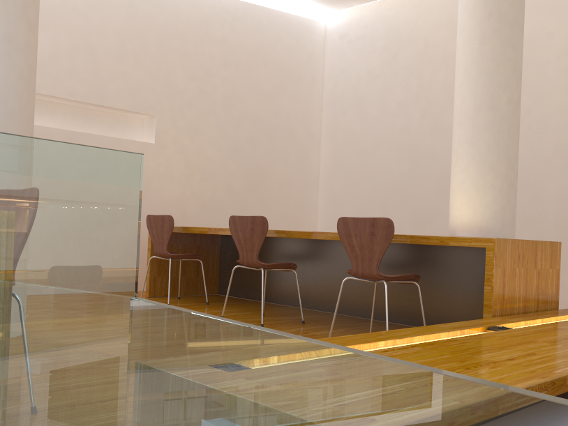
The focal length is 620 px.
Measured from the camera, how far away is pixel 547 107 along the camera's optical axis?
5.38 meters

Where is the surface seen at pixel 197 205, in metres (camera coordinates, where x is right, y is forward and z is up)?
(-0.86, 6.19, 0.07)

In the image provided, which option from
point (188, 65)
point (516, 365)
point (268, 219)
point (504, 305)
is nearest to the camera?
point (516, 365)

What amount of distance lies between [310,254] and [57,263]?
3.49 metres

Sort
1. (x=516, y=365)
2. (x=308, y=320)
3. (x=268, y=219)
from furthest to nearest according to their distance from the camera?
(x=268, y=219) → (x=308, y=320) → (x=516, y=365)

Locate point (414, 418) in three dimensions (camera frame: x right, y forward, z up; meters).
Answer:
(0.18, 0.87, -0.29)

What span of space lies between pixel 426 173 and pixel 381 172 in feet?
1.89

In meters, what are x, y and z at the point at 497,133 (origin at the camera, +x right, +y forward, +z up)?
(1.35, 3.90, 0.50)

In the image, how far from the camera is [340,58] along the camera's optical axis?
7.22 m

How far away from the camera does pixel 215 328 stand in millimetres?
1283

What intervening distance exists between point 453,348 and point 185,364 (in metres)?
0.99

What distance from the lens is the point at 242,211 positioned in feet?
21.6

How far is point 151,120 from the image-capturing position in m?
5.92

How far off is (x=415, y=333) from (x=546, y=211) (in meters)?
3.55

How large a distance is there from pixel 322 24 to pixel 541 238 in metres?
3.67

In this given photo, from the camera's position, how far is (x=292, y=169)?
707 centimetres

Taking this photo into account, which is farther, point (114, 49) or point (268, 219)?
point (268, 219)

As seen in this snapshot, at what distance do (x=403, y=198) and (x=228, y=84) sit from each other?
85.4 inches

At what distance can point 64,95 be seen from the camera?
5.27 m

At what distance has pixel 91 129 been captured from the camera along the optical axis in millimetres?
5664

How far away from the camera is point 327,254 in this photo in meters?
4.73
